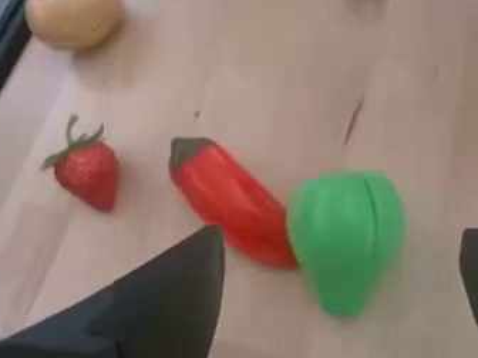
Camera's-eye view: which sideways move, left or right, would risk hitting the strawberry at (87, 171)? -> Left
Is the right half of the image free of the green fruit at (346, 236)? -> No
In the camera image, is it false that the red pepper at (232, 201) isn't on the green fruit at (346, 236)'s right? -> No
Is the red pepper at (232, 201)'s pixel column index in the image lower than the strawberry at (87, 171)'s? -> No
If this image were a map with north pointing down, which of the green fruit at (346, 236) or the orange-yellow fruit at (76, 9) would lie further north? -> The green fruit
